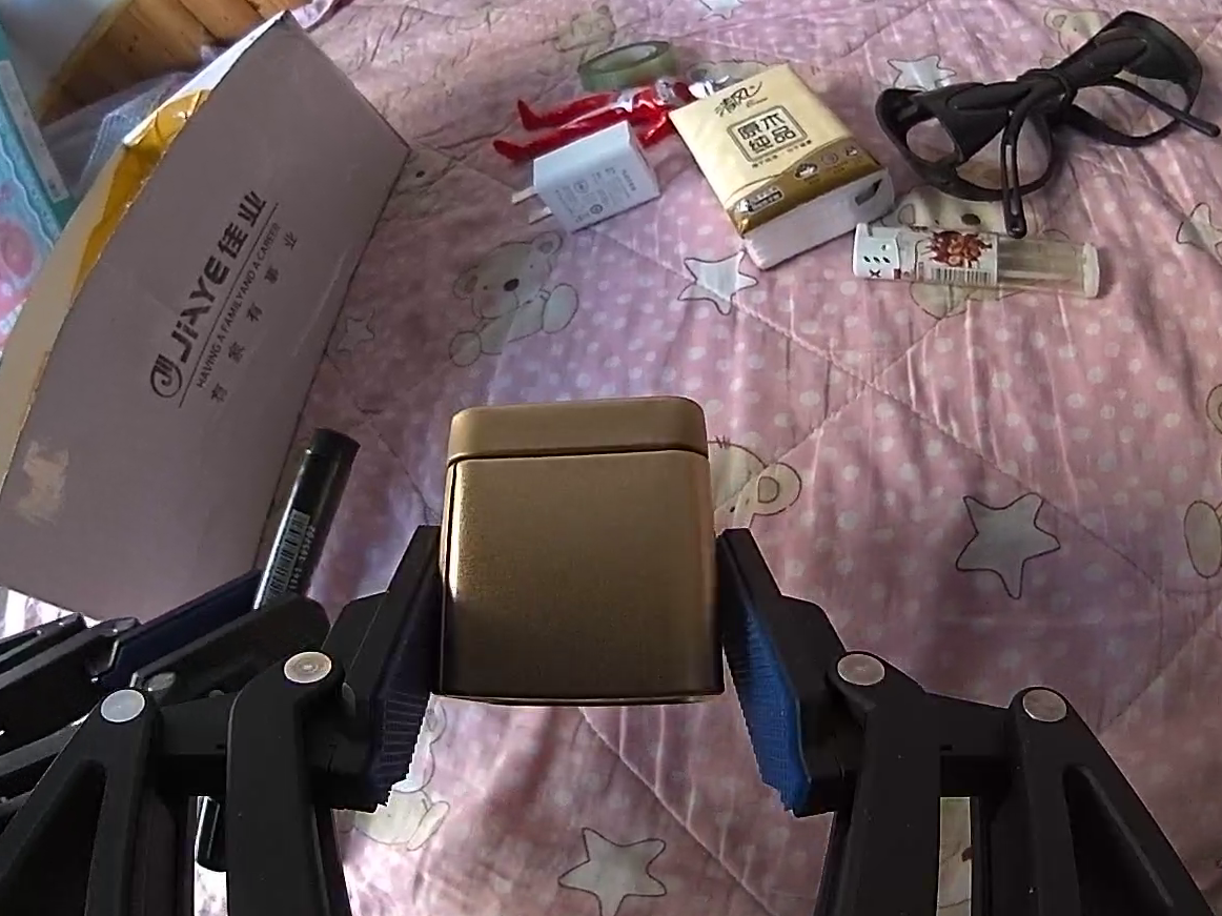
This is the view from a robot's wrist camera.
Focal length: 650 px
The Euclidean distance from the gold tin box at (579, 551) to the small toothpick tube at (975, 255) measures 6 inches.
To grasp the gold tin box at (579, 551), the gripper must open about 2 inches.
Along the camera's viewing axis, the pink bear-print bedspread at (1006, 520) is 5 inches out.
